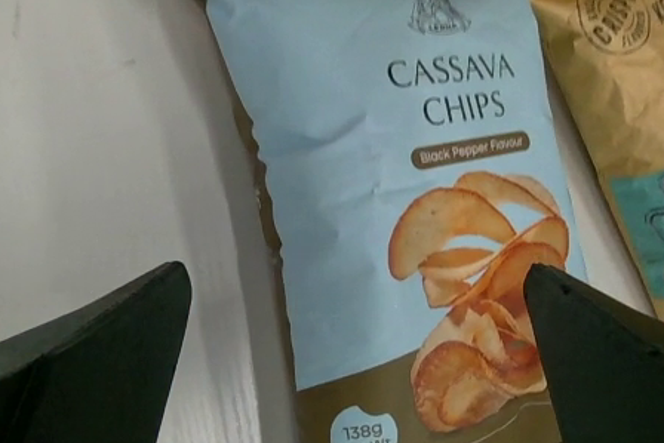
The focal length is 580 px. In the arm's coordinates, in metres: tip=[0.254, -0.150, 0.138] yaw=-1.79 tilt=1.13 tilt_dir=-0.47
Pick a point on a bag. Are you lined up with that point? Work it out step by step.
Bag: pixel (393, 95)
Spot straight below the gripper: (230, 296)
Gap right in the picture ≈ 0.038 m
Gap up in the picture ≈ 0.076 m
Picture right, in the arm's axes = (cos(yaw), sin(yaw)) = (cos(-1.79), sin(-1.79)) = (-0.217, -0.976)
Picture up, in the arm's axes = (-sin(yaw), cos(yaw)) = (0.976, -0.217)
Move = gap right * picture right + gap up * picture up = 0.038 * (-0.217, -0.976) + 0.076 * (0.976, -0.217) = (0.066, -0.054) m
Goal = tip + move = (0.254, -0.150) + (0.066, -0.054) = (0.320, -0.204) m
Length of the move = sqrt(0.066^2 + (-0.054)^2) = 0.085 m
Lined up (within 0.02 m)? 0.085 >= 0.02, so no
